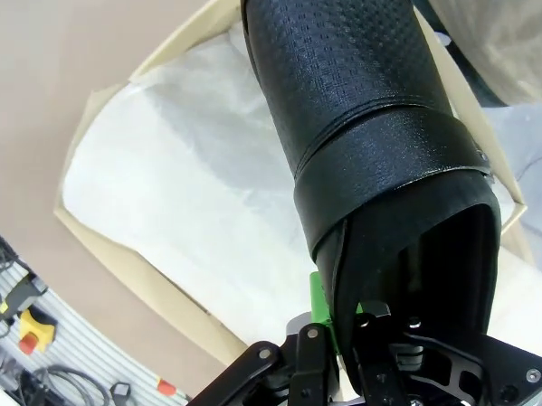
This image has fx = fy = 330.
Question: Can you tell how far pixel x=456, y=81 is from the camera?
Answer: 23.8 centimetres

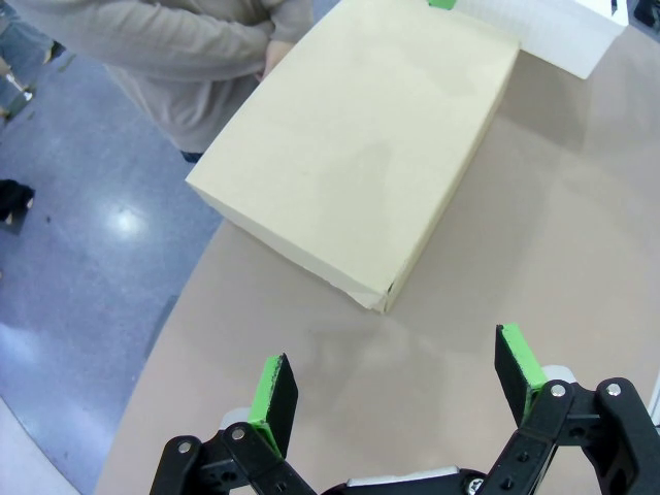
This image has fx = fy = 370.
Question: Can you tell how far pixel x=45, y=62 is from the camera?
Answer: 207.1 centimetres

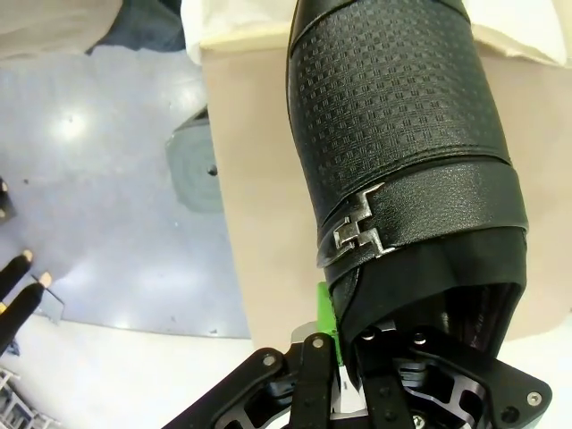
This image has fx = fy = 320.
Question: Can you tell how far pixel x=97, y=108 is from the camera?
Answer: 124.8 centimetres

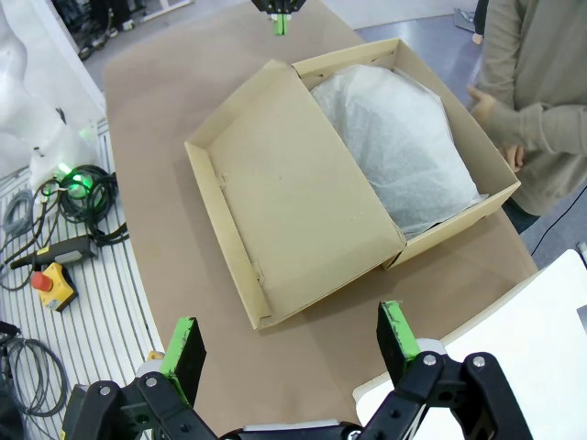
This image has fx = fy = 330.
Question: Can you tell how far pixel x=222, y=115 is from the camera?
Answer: 52.0 centimetres

